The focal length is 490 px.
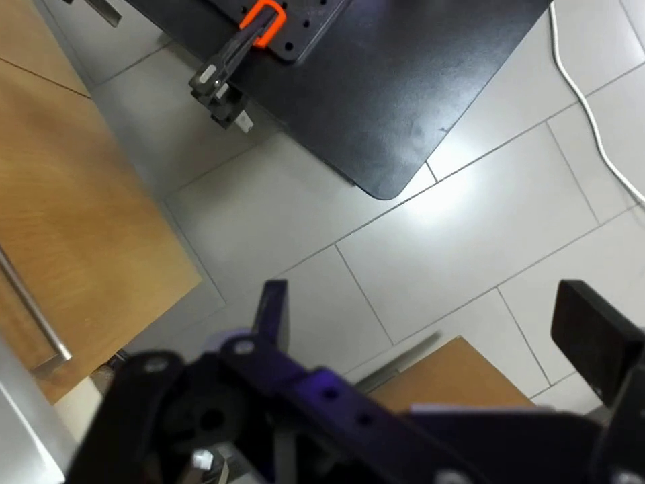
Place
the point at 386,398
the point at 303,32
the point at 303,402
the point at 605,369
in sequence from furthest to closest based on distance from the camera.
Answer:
the point at 386,398 > the point at 303,32 > the point at 605,369 > the point at 303,402

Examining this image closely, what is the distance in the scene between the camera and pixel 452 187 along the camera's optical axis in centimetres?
118.2

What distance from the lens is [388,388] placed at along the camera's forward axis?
1.090 metres

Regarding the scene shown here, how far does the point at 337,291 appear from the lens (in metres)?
1.187

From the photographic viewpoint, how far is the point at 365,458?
0.075 m

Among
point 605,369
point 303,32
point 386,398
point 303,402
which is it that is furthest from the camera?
point 386,398

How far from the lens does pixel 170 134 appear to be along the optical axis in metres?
1.150

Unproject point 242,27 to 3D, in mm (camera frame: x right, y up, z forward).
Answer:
(-69, 184, 424)

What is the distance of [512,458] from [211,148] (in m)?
1.139

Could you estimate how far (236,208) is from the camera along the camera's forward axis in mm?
1167

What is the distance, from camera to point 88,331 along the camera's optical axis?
0.575m

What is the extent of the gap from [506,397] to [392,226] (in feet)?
1.620

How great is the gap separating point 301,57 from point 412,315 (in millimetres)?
865

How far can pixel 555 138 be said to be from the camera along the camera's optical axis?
1.181 meters

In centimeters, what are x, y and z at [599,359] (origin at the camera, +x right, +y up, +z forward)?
(7.5, -3.2, 13.3)

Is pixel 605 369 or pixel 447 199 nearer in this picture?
pixel 605 369

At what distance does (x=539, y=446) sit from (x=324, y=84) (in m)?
0.402

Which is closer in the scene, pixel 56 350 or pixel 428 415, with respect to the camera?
pixel 428 415

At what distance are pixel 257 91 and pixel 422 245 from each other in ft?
2.674

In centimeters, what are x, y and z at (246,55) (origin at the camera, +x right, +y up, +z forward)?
(-6.8, 16.6, 44.0)

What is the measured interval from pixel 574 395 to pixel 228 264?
0.918 m

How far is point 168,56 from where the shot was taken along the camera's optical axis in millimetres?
1138

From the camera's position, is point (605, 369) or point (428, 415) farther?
point (605, 369)
